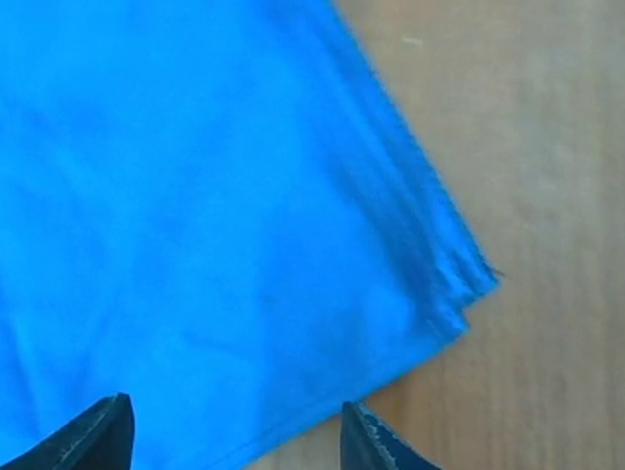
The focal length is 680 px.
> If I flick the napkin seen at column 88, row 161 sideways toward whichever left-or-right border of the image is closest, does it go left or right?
Left.
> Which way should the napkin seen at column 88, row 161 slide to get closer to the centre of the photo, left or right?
Right.
